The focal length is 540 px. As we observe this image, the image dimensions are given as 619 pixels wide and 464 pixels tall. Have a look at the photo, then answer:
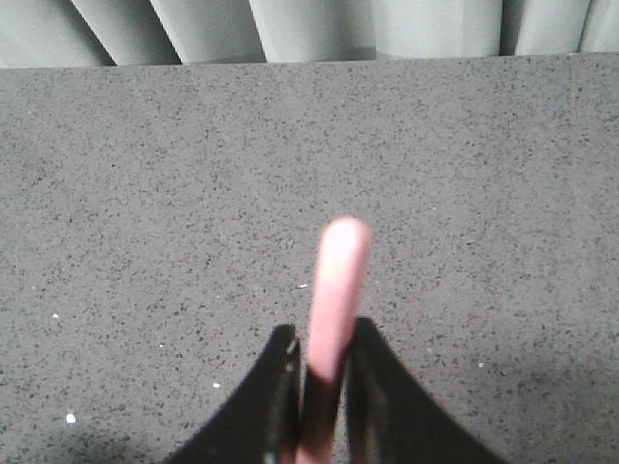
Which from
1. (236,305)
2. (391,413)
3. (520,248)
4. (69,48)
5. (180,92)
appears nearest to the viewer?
(391,413)

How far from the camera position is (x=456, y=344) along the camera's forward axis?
11.50 inches

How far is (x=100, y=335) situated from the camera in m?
0.343

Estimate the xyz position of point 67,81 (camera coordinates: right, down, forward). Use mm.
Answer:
(-219, -136, 497)

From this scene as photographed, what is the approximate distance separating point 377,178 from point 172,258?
14.6 centimetres

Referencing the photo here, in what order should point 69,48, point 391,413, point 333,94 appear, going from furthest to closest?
point 69,48
point 333,94
point 391,413

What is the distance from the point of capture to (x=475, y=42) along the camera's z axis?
39.6 cm

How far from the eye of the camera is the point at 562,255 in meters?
0.305

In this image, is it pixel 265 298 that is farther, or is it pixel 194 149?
pixel 194 149

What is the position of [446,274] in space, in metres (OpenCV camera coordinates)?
(0.079, 0.025, 0.314)

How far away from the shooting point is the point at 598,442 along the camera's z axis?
0.831ft

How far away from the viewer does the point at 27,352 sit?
1.143 ft

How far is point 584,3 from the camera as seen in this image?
1.171 ft

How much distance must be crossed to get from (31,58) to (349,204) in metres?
0.351

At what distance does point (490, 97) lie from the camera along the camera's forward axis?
0.378m

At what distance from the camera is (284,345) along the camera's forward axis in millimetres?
101

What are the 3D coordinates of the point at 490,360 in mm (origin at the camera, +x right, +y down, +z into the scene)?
(94, 66, 284)

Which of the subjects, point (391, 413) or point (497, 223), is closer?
point (391, 413)

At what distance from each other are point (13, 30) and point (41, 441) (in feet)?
1.157

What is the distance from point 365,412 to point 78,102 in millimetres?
458

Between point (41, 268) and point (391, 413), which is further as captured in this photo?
point (41, 268)

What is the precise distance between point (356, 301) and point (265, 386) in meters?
0.024

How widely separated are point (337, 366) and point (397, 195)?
0.256 meters
